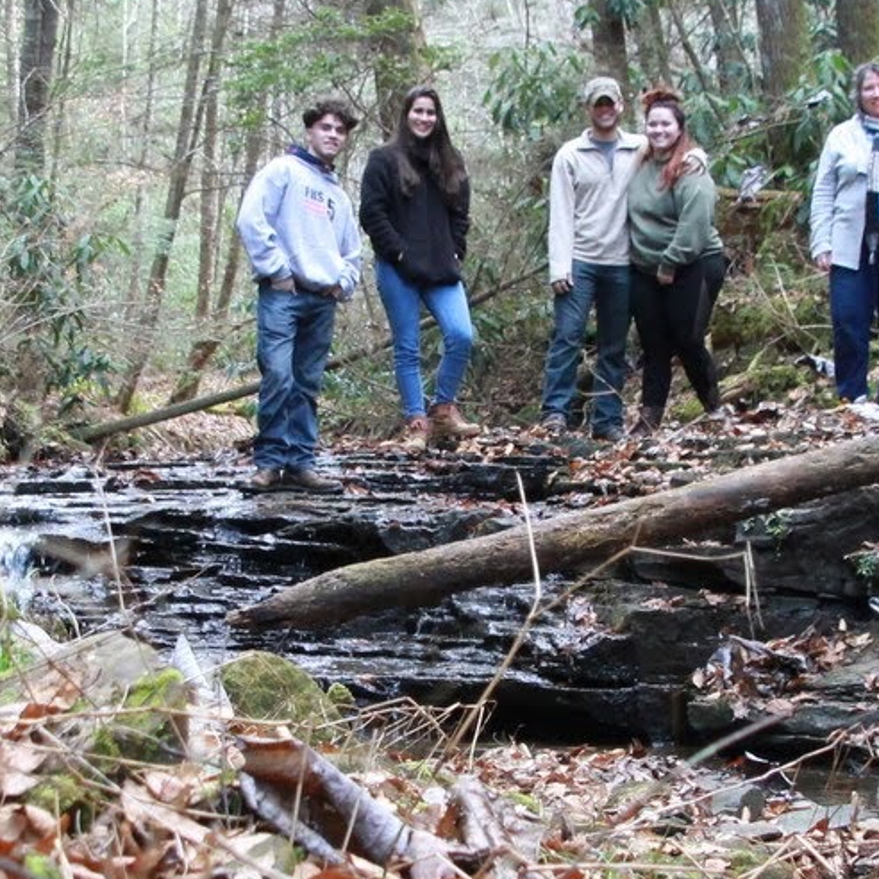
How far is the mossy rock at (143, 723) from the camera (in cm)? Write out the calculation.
Endpoints: (162, 669), (162, 763)
True size ≈ 15.6 cm
Size in pixels = 763 − 669 = 94 px
Focal length ≈ 1630 px
Distance from the camera = focal length × true size ÷ size in pixels = 1630 × 15.6 ÷ 94 = 270.5 cm
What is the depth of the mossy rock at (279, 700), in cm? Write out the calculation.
Endpoints: (220, 679), (339, 714)
True size ≈ 33.2 cm
Size in pixels = √((339 − 220)² + (714 − 679)²) = 124 px
Distance from the camera = focal length × true size ÷ size in pixels = 1630 × 33.2 ÷ 124 = 436.4 cm
